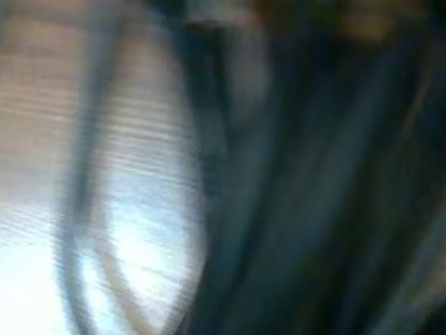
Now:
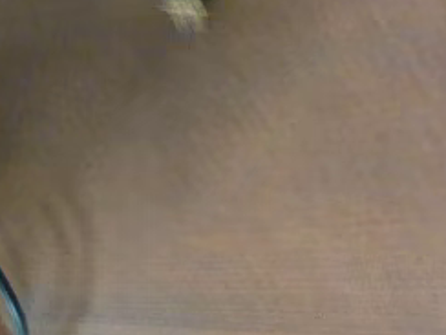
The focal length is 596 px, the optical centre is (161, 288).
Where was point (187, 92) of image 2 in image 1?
out of view
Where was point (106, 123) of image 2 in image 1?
out of view
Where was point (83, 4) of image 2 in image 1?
out of view
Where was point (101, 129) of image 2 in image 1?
out of view
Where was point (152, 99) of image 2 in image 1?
out of view
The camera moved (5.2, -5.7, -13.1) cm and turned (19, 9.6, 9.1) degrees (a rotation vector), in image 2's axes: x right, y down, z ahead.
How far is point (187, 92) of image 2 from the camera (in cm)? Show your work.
Match in image 1: out of view, so can't triangulate
Estimated depth ~ 22.5 cm
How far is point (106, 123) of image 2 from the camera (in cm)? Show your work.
Match in image 1: out of view, so can't triangulate
Estimated depth ~ 24.5 cm
